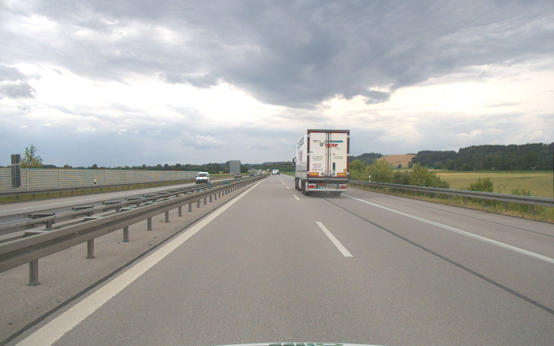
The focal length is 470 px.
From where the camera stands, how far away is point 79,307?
17.1 feet

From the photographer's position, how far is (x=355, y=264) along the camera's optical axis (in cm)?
770

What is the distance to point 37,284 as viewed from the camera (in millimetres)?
6257

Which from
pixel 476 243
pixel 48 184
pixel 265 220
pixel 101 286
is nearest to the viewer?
pixel 101 286

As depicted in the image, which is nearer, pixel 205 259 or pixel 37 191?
pixel 205 259

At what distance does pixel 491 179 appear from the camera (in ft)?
102

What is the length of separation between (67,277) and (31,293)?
95 cm

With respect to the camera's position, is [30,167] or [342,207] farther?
[30,167]

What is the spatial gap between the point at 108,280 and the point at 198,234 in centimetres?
481

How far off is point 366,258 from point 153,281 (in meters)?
3.77

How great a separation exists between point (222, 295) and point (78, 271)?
267 centimetres

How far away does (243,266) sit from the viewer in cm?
752

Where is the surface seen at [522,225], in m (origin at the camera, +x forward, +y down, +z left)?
(13.83, 1.57, -7.17)

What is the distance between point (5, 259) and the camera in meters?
5.02

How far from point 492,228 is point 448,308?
347 inches

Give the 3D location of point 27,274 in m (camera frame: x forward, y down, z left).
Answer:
(7.00, 1.49, 3.82)

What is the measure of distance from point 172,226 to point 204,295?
24.5 feet

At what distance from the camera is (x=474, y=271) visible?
7213mm

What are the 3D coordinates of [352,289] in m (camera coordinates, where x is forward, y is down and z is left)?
(6.11, 1.50, -0.93)

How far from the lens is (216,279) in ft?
21.8

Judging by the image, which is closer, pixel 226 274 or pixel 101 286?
pixel 101 286

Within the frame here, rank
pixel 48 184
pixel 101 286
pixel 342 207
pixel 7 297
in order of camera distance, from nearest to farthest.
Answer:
1. pixel 7 297
2. pixel 101 286
3. pixel 342 207
4. pixel 48 184

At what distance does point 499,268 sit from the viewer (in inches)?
296
